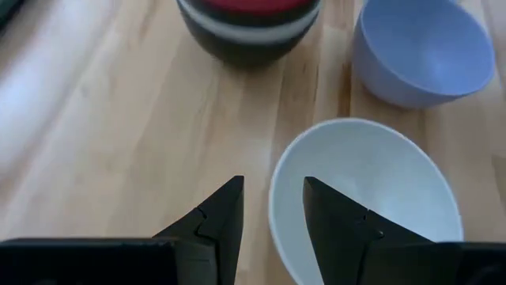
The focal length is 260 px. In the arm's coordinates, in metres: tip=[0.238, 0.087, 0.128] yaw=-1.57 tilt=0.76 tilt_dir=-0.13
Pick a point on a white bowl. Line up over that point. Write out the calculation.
White bowl: at (350, 151)
Going straight down, the gripper lands at: (247, 225)
Error right in the picture ≈ 0.097 m
Error up in the picture ≈ 0.066 m
Picture right, in the arm's axes = (cos(yaw), sin(yaw)) = (cos(-1.57), sin(-1.57)) = (0.001, -1.000)
Picture up, in the arm's axes = (-sin(yaw), cos(yaw)) = (1.000, 0.001)
Move = error right × picture right + error up × picture up = 0.097 × (0.001, -1.000) + 0.066 × (1.000, 0.001) = (0.066, -0.097) m
New position = tip + move = (0.238, 0.087) + (0.066, -0.097) = (0.304, -0.010) m
Distance to move = √(0.066² + (-0.097)²) = 0.117 m
Lined up before the move (within 0.02 m)? 0.117 ≥ 0.02, so no
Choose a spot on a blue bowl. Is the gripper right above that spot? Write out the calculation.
Blue bowl: at (424, 59)
Going straight down, the gripper lands at: (247, 225)
Error right in the picture ≈ 0.219 m
Error up in the picture ≈ 0.198 m
Picture right, in the arm's axes = (cos(yaw), sin(yaw)) = (cos(-1.57), sin(-1.57)) = (0.001, -1.000)
Picture up, in the arm's axes = (-sin(yaw), cos(yaw)) = (1.000, 0.001)
Move = error right × picture right + error up × picture up = 0.219 × (0.001, -1.000) + 0.198 × (1.000, 0.001) = (0.198, -0.219) m
New position = tip + move = (0.238, 0.087) + (0.198, -0.219) = (0.436, -0.132) m
Distance to move = √(0.198² + (-0.219)²) = 0.295 m
Lined up (within 0.02 m)? 0.295 ≥ 0.02, so no
